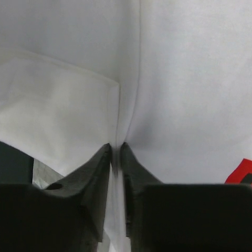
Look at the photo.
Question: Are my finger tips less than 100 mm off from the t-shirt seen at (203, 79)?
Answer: Yes

